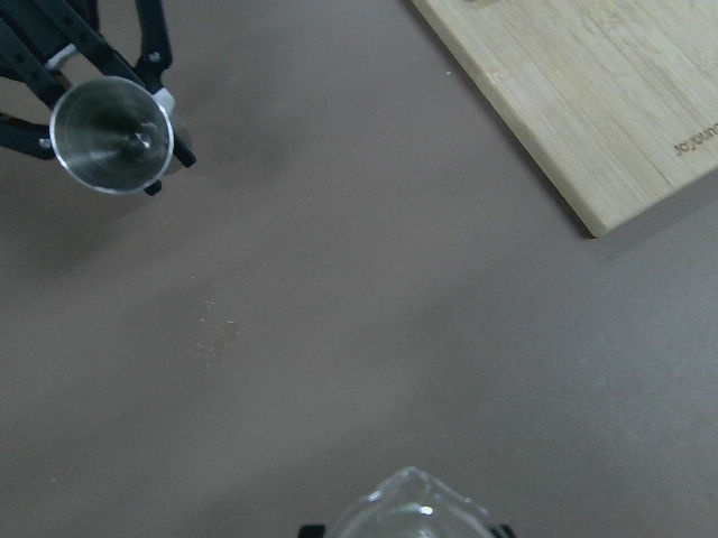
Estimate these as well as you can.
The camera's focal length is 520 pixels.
1. Guess how far pixel (120, 71) is from the lens.
21.2 cm
2. Estimate the true distance between pixel (414, 70) and pixel (120, 71).
26.6 cm
3. what is distance of pixel (686, 450) to the camera
32.7 cm
4. How far off is pixel (686, 450) from pixel (638, 157)?
20.3 cm
5. Let me know the depth of pixel (638, 157).
37.8 cm
6. Camera distance of pixel (327, 290)?
35.9 cm
7. I'm wondering how far pixel (327, 290) is from pixel (572, 142).
21.1 cm
